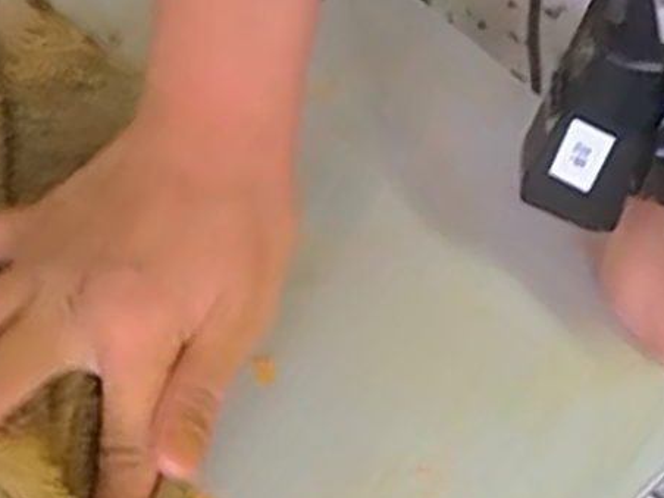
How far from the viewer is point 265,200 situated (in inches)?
12.69

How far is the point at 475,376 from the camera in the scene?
1.181 feet

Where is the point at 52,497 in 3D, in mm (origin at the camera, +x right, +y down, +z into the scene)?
(-77, 68, 295)

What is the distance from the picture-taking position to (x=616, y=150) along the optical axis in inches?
10.90

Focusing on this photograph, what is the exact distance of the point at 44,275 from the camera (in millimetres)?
314

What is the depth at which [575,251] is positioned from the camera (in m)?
0.385

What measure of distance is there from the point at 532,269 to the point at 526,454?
0.072m

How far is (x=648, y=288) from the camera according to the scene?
33.2cm

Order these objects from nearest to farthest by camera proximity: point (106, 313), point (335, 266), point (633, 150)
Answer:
point (633, 150)
point (106, 313)
point (335, 266)

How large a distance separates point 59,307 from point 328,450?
9.8 centimetres

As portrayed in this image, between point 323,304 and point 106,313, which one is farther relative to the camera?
point 323,304

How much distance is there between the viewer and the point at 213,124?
319 millimetres

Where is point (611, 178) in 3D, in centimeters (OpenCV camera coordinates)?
(7.8, -2.0, 28.8)

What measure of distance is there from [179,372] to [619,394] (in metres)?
0.150

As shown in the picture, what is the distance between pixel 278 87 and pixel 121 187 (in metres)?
0.058

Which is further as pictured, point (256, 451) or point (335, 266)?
point (335, 266)

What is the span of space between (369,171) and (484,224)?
5.3cm

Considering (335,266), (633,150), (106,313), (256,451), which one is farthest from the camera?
(335,266)

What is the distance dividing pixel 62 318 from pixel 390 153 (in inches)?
6.48

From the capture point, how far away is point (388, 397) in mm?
356

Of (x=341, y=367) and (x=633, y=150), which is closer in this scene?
(x=633, y=150)

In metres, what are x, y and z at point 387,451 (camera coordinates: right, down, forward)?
(0.018, 0.066, 0.346)

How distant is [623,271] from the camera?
13.56 inches
